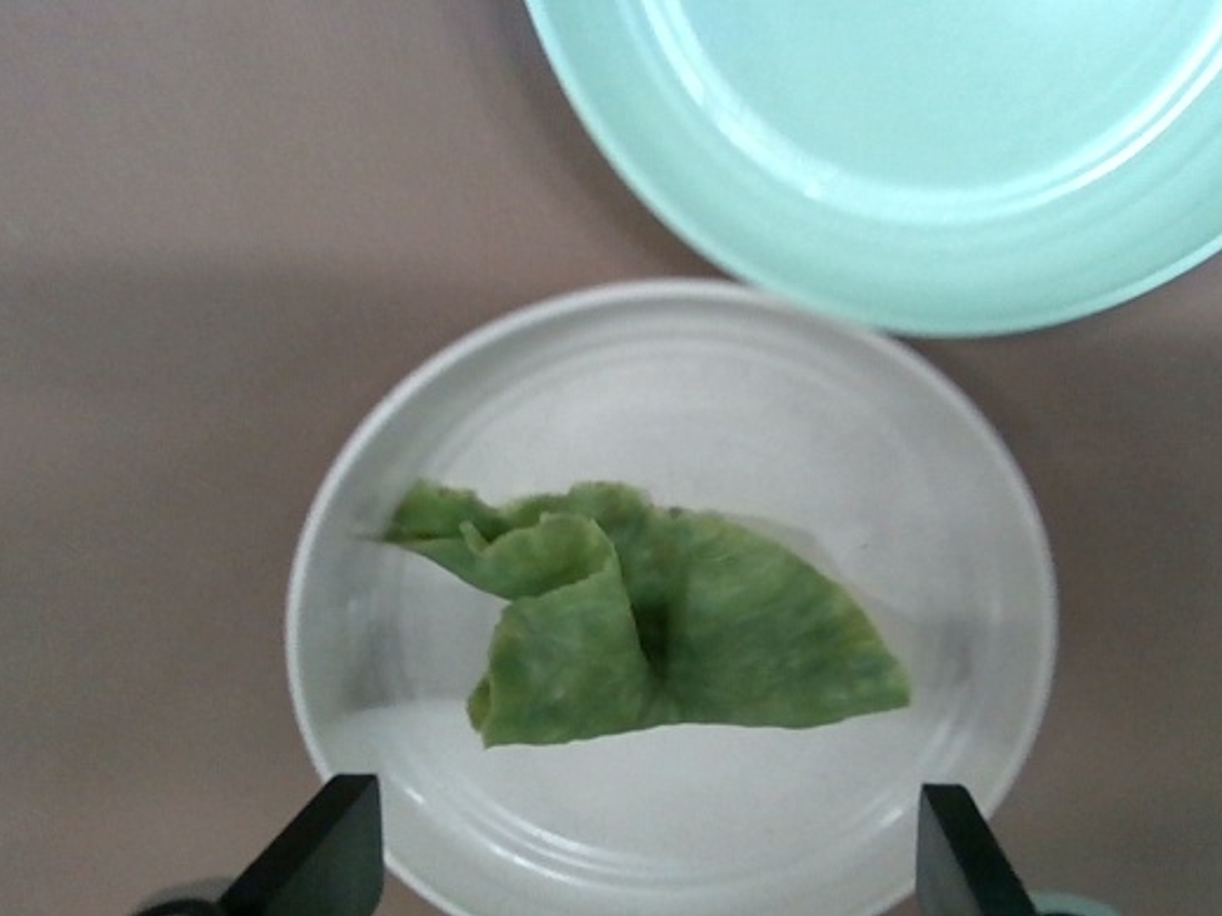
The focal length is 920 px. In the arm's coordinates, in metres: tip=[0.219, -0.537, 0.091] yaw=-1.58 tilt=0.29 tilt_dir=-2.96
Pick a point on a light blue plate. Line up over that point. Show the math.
Light blue plate: at (928, 118)
Spot straight below the gripper: (650, 622)
Offset right in the image ≈ 0.068 m
Offset up in the image ≈ 0.118 m
Image right, in the arm's axes = (cos(yaw), sin(yaw)) = (cos(-1.58), sin(-1.58)) = (-0.009, -1.000)
Image up, in the arm's axes = (-sin(yaw), cos(yaw)) = (1.000, -0.009)
Move = offset right × image right + offset up × image up = 0.068 × (-0.009, -1.000) + 0.118 × (1.000, -0.009) = (0.117, -0.069) m
New position = tip + move = (0.219, -0.537) + (0.117, -0.069) = (0.336, -0.606) m
Distance to move = √(0.117² + (-0.069)²) = 0.136 m
Lined up before the move (within 0.02 m)? 0.136 ≥ 0.02, so no
